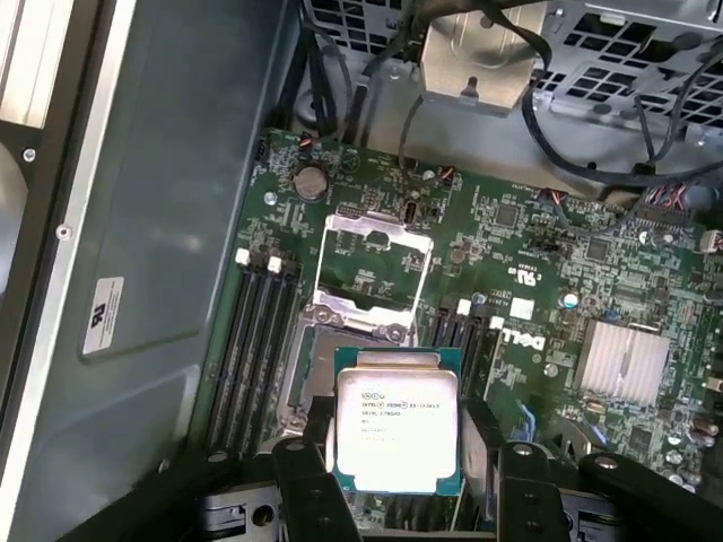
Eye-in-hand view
Q: What's the distance to the surface at (577, 120) from the camera position? Use cm. Tell me briefly.
A: That's 29 cm.
Q: Less than 6.9 cm from the camera: is that where the cpu at (399, 420) is? True or false?
A: false
Q: depth of the surface at (506, 356)
Use cm. Tell me briefly.
A: I'd estimate 27 cm.
Q: Depth reading at the surface at (390, 295)? Use cm. Tell me briefly.
A: It's about 28 cm away.
